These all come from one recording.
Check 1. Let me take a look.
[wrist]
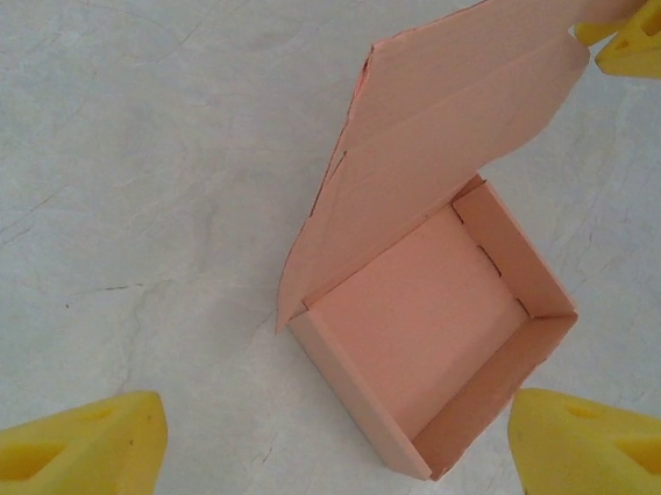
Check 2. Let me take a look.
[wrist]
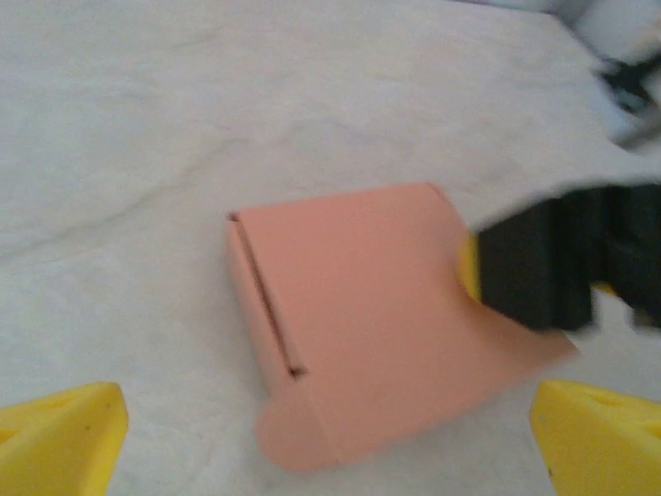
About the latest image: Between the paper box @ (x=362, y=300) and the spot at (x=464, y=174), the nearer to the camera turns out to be the paper box @ (x=362, y=300).
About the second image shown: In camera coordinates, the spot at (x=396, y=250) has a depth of 0.234 m.
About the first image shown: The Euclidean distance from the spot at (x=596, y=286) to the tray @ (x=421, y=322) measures 0.164 m.
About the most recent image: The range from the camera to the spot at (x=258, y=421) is 0.198 m.
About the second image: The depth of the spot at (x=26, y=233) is 0.228 m.
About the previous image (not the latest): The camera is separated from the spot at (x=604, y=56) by 0.206 m.
